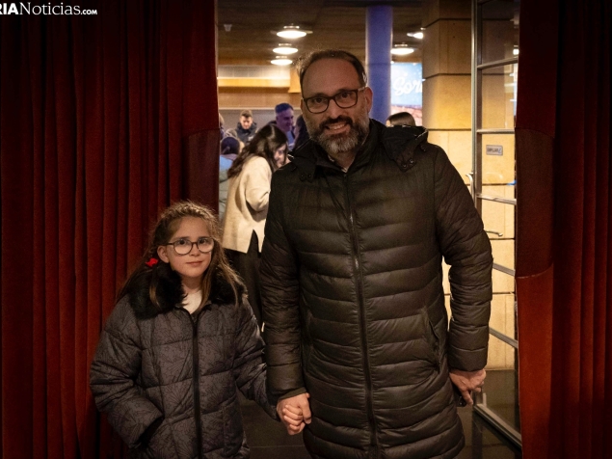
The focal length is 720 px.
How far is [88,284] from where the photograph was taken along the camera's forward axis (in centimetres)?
286

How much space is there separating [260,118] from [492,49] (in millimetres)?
10533

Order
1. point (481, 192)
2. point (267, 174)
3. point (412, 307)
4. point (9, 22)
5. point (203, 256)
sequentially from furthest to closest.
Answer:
1. point (267, 174)
2. point (481, 192)
3. point (9, 22)
4. point (203, 256)
5. point (412, 307)

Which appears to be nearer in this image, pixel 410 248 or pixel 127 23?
pixel 410 248

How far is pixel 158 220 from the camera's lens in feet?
8.49

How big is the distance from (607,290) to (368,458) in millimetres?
1443

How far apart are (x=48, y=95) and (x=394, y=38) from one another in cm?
683

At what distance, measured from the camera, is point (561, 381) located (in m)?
2.97

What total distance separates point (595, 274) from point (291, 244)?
1469 mm

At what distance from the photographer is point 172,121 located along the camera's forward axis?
2810 mm

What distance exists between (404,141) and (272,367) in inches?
30.2

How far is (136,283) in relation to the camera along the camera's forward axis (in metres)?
2.35

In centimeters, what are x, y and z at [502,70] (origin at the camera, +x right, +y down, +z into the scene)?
(101, -82, 368)

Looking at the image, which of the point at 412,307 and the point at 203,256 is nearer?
the point at 412,307

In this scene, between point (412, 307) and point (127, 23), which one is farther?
point (127, 23)

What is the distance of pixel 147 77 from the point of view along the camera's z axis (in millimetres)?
2824

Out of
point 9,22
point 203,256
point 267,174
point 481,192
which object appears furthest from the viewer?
point 267,174

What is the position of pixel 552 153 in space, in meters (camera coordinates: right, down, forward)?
(0.98, -0.30, 2.84)

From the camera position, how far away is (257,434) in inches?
148

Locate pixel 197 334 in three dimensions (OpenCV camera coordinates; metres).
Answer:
(-0.35, 0.34, 2.30)

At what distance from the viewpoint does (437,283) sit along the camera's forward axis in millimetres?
2058

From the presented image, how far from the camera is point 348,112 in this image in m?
1.96

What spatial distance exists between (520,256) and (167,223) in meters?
1.42
